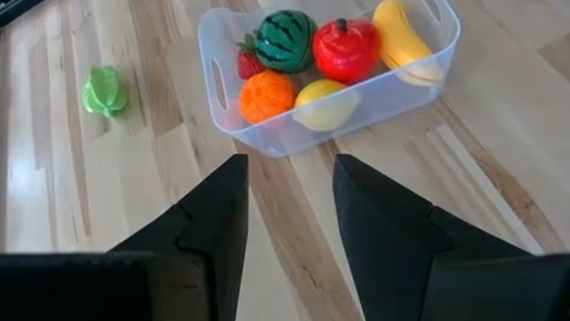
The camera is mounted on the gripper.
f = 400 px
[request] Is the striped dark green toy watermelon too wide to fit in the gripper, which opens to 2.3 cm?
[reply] Yes.
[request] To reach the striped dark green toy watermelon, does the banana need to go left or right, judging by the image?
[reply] left
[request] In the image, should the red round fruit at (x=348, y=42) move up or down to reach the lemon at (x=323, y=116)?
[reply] down
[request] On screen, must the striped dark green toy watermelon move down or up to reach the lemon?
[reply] down
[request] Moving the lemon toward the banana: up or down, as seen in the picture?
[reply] up
